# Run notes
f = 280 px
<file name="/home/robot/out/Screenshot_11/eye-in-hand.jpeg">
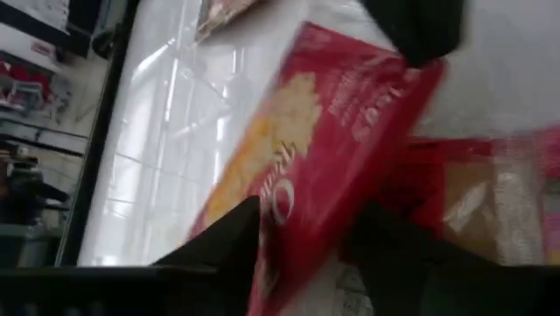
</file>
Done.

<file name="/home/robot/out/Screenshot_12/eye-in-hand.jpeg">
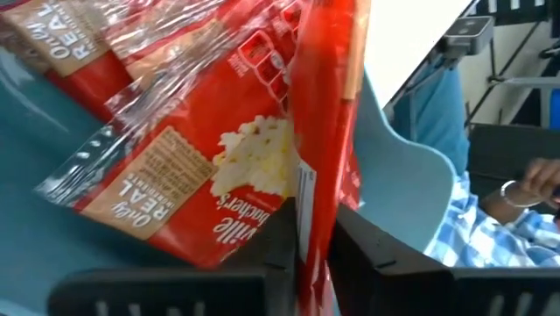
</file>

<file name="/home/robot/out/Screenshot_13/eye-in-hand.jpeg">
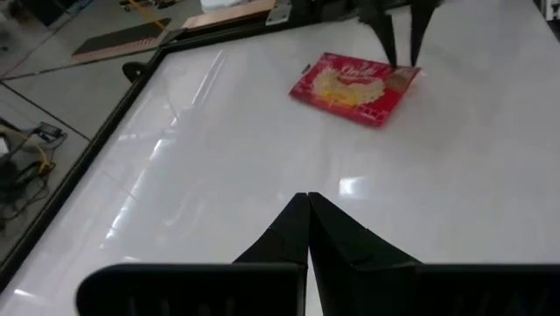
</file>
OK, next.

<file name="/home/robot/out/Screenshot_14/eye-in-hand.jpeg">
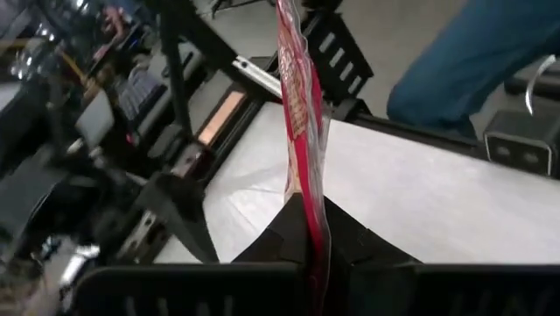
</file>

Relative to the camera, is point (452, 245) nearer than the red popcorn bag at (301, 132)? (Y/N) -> N
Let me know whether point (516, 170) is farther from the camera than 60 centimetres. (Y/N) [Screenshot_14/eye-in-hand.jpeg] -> N
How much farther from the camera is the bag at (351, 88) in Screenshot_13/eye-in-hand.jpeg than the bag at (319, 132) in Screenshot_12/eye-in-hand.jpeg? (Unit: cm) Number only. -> 33.8
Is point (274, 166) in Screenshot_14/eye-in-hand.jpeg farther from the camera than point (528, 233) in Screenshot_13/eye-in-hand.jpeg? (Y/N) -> Y
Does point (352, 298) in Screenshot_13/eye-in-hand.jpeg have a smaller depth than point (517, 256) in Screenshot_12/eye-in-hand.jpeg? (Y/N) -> Y
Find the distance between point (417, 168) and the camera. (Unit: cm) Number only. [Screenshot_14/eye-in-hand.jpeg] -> 29.8
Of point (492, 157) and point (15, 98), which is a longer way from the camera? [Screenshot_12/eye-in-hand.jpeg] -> point (492, 157)
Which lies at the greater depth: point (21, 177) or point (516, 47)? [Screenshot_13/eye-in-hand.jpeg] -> point (21, 177)
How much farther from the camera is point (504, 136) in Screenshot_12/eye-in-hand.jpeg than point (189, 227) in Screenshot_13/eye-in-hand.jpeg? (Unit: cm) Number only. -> 169.3
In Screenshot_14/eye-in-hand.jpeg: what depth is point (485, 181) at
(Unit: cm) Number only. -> 25.0
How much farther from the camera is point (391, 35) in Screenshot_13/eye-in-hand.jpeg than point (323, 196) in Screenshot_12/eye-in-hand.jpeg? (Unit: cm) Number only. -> 28.3
